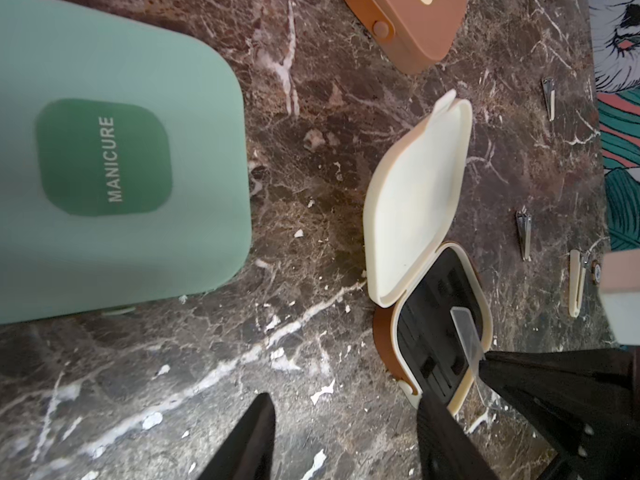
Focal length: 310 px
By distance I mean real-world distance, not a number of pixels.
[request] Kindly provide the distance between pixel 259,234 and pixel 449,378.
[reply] 187 mm
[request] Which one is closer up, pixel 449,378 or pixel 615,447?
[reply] pixel 615,447
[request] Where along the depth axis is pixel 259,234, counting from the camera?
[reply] 183 mm
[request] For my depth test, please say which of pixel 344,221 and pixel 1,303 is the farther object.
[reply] pixel 344,221
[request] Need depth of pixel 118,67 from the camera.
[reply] 126 mm
